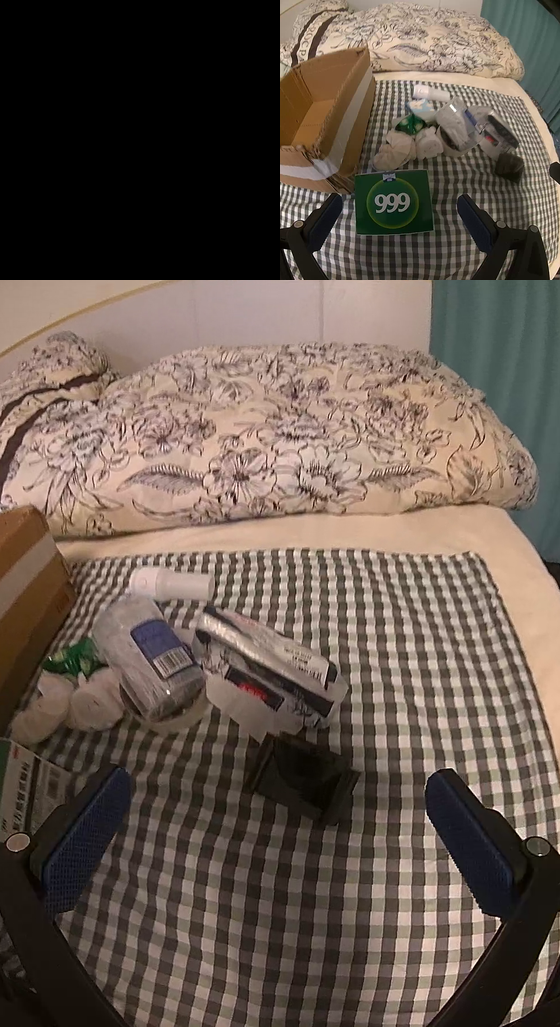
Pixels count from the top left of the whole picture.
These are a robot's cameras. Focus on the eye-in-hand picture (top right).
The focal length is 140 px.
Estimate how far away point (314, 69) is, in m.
0.266
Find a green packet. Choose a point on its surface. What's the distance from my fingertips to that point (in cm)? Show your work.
Where the fingertips would meet: pixel (399, 191), depth: about 13.1 cm
Green packet: pixel (410, 124), depth: about 25.5 cm
Forward = object depth - fingertip depth = 25.5 - 13.1 = 12.4 cm
Right of the fingertips: about 2.1 cm
Down from the fingertips: about -9.2 cm
Straight-line distance = sqrt(forward^2 + right^2 + down^2) = sqrt(12.4^2 + 2.1^2 + (-9.2)^2) = 15.6 cm
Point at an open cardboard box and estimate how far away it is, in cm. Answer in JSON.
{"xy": [309, 112], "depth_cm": 33.8}
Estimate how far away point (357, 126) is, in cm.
21.9
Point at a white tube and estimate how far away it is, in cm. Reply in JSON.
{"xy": [430, 91], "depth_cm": 32.6}
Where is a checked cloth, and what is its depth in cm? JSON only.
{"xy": [450, 226], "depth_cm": 20.1}
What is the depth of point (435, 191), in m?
0.232
